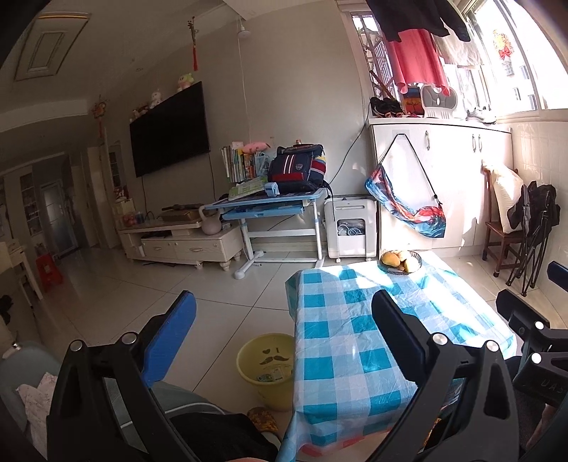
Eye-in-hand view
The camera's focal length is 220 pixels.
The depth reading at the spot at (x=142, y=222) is 2.24 meters.
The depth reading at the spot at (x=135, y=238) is 2.14 meters.
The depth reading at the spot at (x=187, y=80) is 1.60 meters.
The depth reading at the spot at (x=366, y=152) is 1.48 meters.
